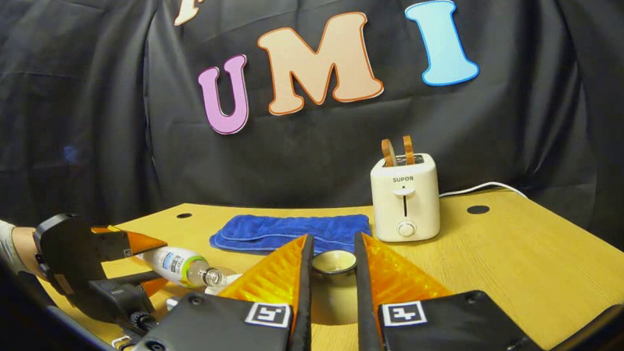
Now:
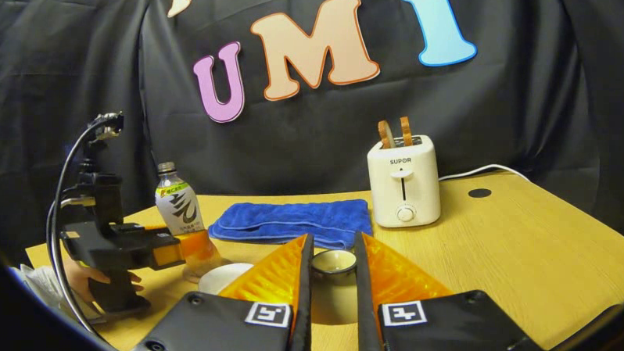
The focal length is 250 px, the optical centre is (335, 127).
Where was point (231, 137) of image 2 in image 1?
[233, 150]
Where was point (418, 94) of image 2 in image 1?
[421, 113]
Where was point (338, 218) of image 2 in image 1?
[340, 232]
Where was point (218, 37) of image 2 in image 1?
[224, 49]
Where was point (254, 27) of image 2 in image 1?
[261, 41]
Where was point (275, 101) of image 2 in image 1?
[279, 115]
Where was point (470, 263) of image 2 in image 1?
[467, 275]
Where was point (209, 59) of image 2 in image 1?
[214, 70]
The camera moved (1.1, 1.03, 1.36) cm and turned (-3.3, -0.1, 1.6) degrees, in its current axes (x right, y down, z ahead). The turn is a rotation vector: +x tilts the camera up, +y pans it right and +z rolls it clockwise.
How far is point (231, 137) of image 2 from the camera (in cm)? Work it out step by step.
Same point in image 1: (233, 150)
Lens distortion: too large to triangulate
Estimated depth ≈ 86.3 cm
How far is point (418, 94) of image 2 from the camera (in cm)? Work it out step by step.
Same point in image 1: (421, 113)
Lens distortion: too large to triangulate
Estimated depth ≈ 67.2 cm
